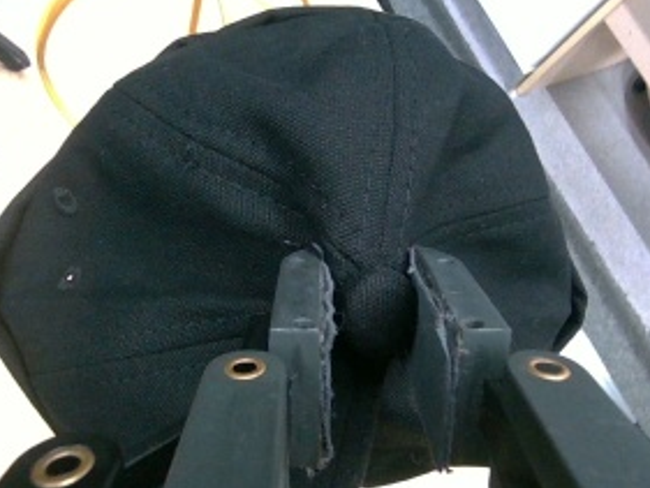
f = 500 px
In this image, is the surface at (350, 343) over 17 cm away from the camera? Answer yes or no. No
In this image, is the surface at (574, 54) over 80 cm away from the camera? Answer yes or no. Yes
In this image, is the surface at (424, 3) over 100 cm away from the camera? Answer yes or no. Yes
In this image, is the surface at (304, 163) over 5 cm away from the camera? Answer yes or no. Yes
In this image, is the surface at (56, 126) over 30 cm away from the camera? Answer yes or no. Yes
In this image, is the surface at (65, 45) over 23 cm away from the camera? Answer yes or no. Yes
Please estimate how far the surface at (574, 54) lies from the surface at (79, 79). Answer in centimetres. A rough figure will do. 145 cm
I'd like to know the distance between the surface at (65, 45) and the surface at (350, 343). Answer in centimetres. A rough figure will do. 49 cm
